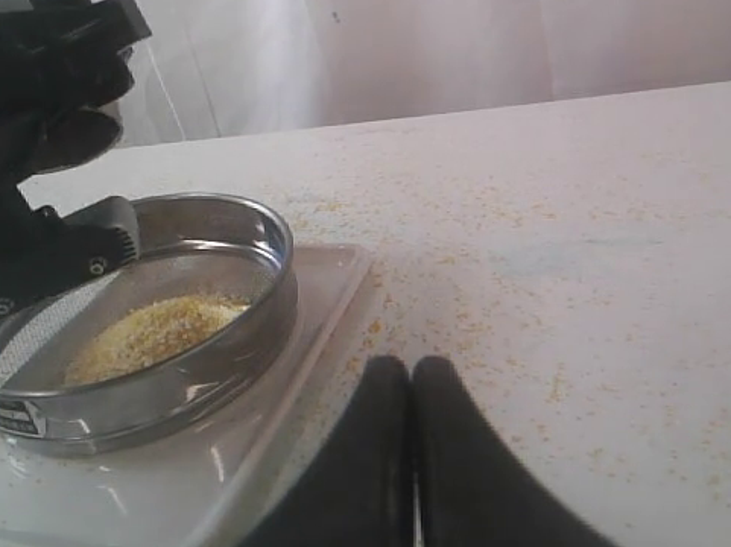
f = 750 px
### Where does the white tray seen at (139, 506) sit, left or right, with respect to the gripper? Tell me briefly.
Left, judging by the image.

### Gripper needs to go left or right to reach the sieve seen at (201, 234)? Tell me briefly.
Should be left.

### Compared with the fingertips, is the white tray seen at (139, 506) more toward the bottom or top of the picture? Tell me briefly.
The white tray seen at (139, 506) is nearer the bottom of the picture than the fingertips.

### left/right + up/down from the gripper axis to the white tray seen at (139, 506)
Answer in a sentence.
It's 12.0 centimeters left and 17.9 centimeters down.

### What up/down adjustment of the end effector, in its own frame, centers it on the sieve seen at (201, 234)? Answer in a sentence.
It's 12.8 centimeters down in the gripper's frame.

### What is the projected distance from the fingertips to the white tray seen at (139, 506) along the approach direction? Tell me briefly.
18.7 centimeters or so.

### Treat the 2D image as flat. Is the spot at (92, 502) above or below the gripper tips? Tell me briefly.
In the 2D image, the spot at (92, 502) is below the gripper tips.

